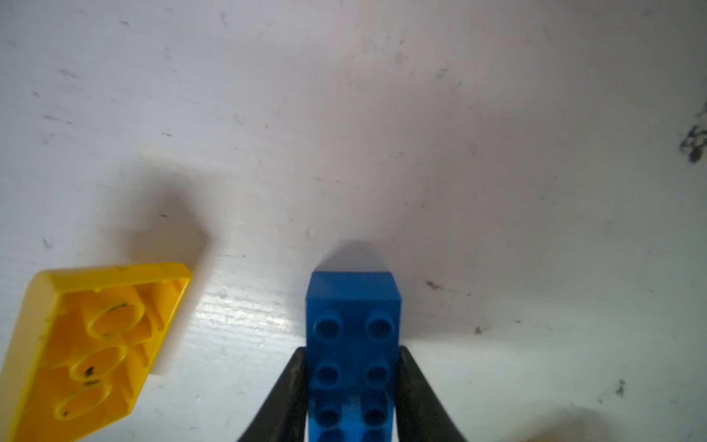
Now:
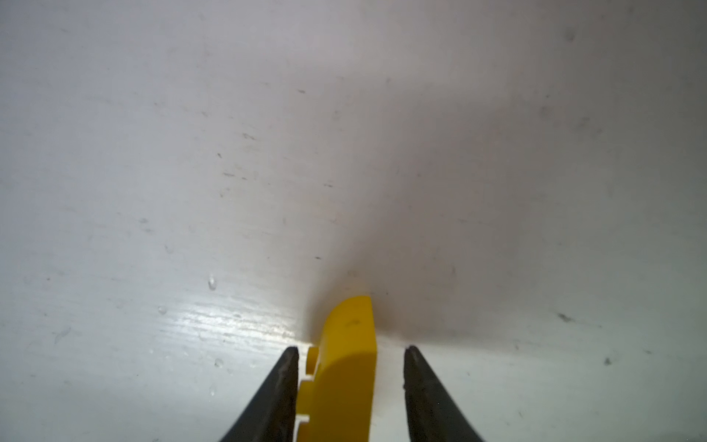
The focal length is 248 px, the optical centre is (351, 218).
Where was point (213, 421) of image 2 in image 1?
hidden
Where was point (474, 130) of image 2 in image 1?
[325, 79]
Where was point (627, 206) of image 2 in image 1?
[491, 170]
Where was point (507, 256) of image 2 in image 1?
[370, 219]
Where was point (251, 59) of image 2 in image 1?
out of view
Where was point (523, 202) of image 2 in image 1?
[383, 161]
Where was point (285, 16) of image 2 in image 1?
out of view
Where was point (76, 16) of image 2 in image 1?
out of view
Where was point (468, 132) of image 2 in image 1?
[319, 81]
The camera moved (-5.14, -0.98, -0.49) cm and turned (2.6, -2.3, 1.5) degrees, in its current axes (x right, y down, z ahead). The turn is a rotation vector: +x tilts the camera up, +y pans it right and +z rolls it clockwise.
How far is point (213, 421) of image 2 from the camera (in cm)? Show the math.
In image 1: hidden, so can't triangulate
Depth by eye: about 11.3 cm
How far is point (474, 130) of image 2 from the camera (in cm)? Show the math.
In image 1: (325, 79)
Lens distortion: small, but non-square pixels can throw off triangulation
Depth by eye: about 9.1 cm
